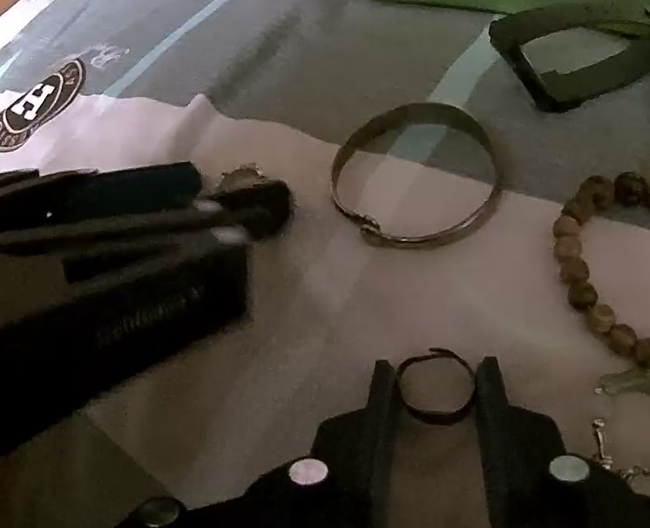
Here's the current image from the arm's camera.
Q: Please report the distance between the lens and point (259,186). Reply in plain English.
A: Roughly 15.6cm from the viewpoint.
Q: Camera distance of point (497,466)? Reply in plain English.
A: It's 7.5cm away.
Q: Work out how far point (174,216) is from the camera's viewpoint. Reply in plain English.
A: Approximately 11.2cm.
